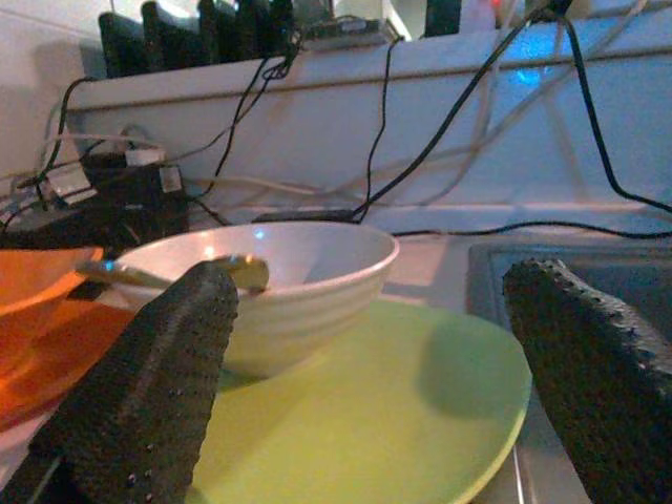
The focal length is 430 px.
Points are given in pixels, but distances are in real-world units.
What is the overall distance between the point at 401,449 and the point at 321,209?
1.444 ft

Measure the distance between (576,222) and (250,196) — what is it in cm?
43.0

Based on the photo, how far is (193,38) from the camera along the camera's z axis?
67.7cm

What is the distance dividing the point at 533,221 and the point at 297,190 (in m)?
0.31

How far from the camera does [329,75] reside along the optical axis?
0.53 meters

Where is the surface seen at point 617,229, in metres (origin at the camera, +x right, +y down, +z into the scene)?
(0.319, -0.024, 0.480)

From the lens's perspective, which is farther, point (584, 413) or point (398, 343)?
point (398, 343)

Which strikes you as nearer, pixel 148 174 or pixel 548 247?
pixel 548 247

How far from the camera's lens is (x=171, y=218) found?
602 millimetres

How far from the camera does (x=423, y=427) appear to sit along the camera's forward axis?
0.18 meters

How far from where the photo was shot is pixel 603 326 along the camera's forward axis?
6.8 cm

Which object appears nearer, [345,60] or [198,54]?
[345,60]

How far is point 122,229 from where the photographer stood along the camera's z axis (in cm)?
48.2

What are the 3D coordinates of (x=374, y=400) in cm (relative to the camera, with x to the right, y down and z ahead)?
(1.7, 7.2, 20.5)

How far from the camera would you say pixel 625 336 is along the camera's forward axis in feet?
0.21

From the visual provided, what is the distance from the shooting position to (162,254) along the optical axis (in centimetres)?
27.0

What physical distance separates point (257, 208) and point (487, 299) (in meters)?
0.38
